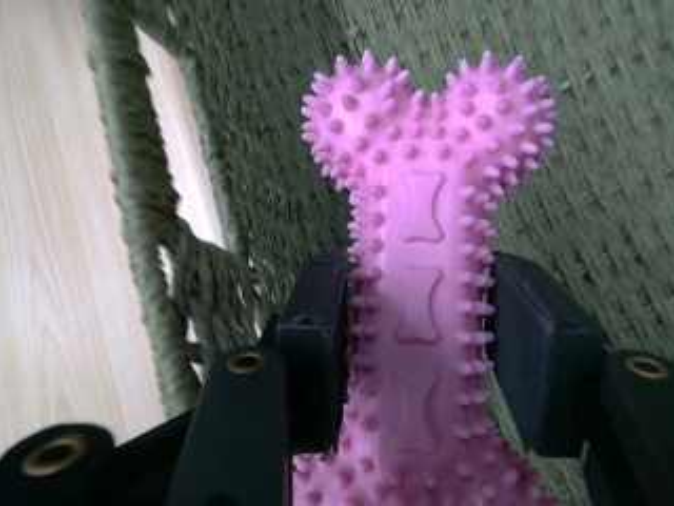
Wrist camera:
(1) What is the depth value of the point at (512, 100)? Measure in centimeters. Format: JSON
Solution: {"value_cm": 7.9}
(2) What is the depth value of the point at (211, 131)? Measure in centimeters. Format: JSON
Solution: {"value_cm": 16.7}
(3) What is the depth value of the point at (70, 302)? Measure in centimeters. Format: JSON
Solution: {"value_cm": 27.4}
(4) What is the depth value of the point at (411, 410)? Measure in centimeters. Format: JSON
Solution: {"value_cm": 7.4}
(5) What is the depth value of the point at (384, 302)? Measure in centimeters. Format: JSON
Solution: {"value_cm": 7.8}
